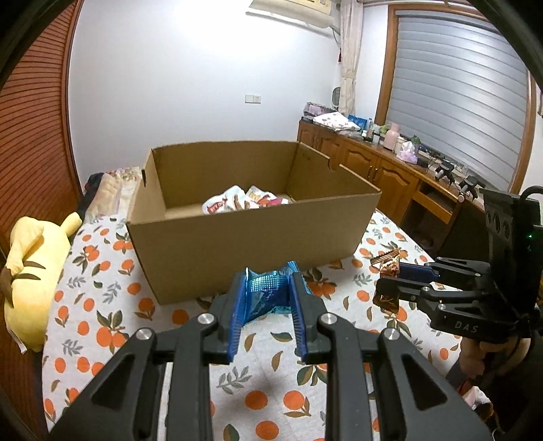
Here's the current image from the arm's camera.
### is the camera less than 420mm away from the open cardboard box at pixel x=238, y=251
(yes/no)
Yes

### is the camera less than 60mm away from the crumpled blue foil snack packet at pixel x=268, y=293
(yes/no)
No

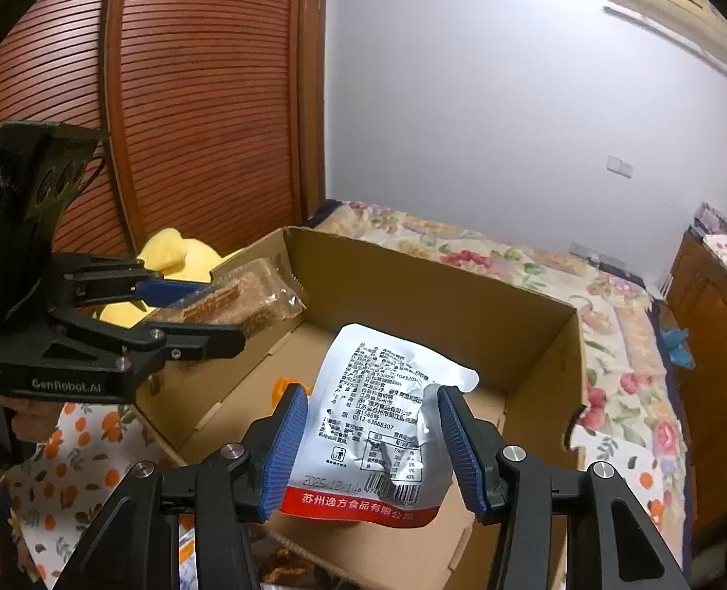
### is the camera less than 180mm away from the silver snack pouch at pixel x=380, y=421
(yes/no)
Yes

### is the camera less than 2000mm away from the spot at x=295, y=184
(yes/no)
Yes

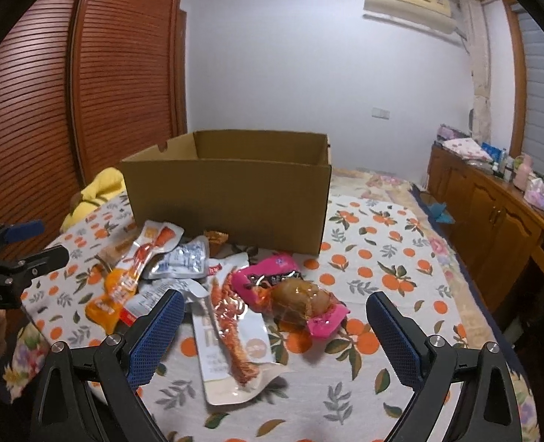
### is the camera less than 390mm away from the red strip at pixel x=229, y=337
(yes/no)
Yes

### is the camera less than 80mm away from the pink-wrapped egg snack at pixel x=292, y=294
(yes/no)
No

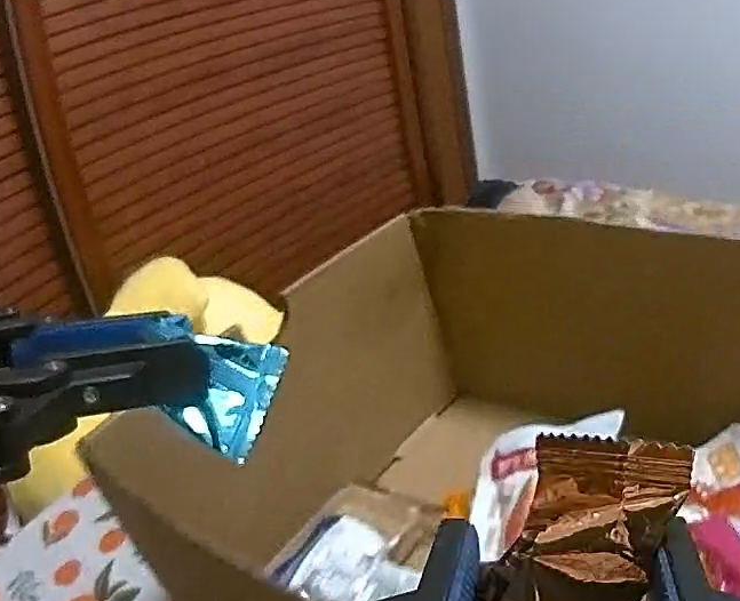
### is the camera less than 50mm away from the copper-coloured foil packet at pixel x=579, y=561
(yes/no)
No

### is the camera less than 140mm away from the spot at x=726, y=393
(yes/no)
No

